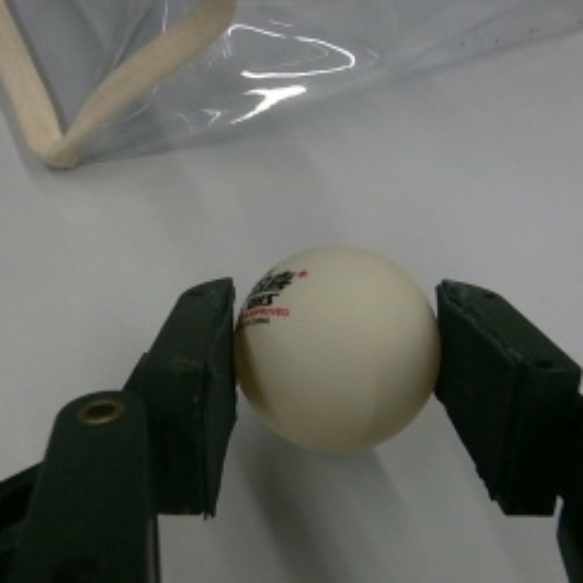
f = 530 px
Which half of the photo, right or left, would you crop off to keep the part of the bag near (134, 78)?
Right.
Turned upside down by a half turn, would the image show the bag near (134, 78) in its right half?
Yes.
